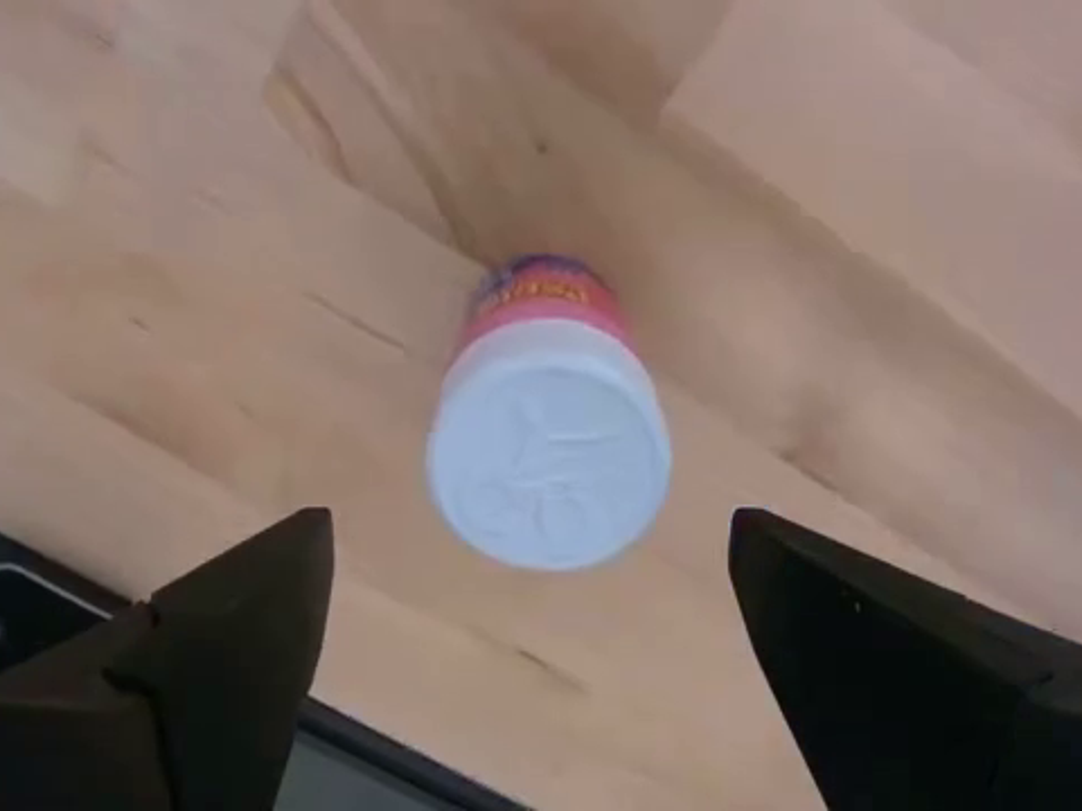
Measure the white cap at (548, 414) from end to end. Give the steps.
Physical span ≈ 3.9 cm
Edges: (548, 321), (548, 568)
Apparent span = 568 − 321 = 247 px
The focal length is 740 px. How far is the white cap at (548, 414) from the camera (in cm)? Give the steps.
Distance = focal length × physical span / apparent span = 740 × 3.9 / 247 = 11.7 cm
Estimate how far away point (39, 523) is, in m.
0.220
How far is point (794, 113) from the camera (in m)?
0.158
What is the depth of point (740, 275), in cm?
17.3
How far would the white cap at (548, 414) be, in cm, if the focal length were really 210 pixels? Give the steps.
Distance = focal length × physical span / apparent span = 210 × 3.9 / 247 = 3.3 cm
